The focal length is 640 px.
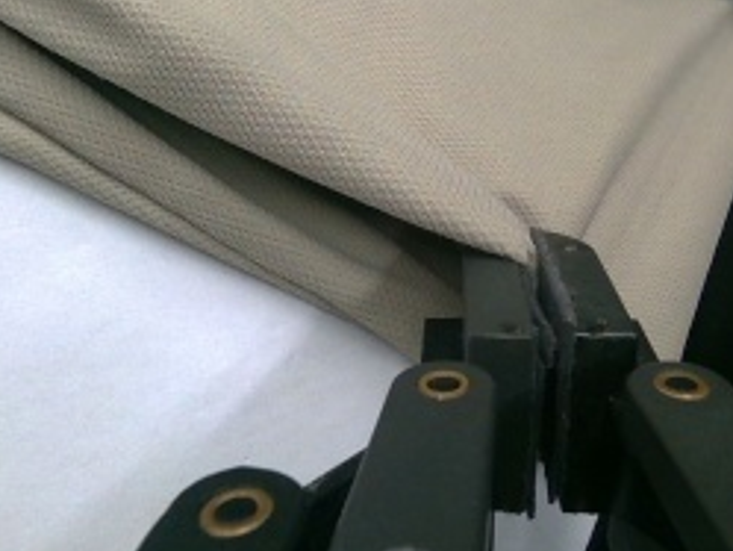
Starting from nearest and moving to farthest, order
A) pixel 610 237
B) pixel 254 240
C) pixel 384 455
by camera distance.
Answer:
pixel 384 455 → pixel 254 240 → pixel 610 237

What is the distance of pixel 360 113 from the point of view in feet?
0.322

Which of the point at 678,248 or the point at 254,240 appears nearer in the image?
the point at 254,240

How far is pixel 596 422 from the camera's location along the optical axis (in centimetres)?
7.6

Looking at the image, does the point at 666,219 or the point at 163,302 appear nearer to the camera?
the point at 163,302

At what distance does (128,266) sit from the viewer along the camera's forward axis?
111 millimetres

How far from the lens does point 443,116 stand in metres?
0.126

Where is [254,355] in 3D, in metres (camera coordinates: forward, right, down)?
(0.107, -0.018, 0.013)

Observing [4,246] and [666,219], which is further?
[666,219]

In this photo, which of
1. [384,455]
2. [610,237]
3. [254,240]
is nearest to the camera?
[384,455]

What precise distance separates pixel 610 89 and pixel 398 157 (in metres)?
0.085

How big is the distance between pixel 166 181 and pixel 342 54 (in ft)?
0.145

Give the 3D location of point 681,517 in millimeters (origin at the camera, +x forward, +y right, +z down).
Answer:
(54, 28, 22)

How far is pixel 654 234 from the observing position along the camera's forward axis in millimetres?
126

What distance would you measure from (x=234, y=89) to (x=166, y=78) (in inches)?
0.40

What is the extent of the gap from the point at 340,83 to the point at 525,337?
54mm

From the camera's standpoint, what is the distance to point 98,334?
0.346 ft

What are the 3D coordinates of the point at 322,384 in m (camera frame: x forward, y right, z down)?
(0.099, -0.006, 0.017)

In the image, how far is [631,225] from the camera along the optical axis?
0.125 m

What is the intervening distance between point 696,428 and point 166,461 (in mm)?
73

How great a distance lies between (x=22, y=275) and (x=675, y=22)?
0.178 meters

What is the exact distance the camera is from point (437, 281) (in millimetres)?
101

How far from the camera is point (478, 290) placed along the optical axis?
0.087 m
